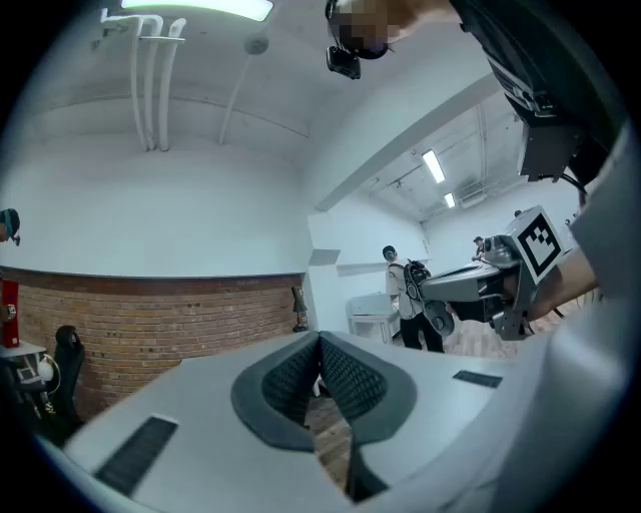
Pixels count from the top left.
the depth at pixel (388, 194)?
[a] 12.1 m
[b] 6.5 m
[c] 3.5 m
c
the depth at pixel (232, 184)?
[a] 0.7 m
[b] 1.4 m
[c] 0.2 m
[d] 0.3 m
b
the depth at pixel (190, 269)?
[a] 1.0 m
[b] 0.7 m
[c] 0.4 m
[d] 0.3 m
a
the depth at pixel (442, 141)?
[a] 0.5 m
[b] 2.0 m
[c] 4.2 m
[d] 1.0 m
b
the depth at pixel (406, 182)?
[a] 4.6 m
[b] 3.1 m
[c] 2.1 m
b
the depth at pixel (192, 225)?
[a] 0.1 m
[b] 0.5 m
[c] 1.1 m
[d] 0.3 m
c
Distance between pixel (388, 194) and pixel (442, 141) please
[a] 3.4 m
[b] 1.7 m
b
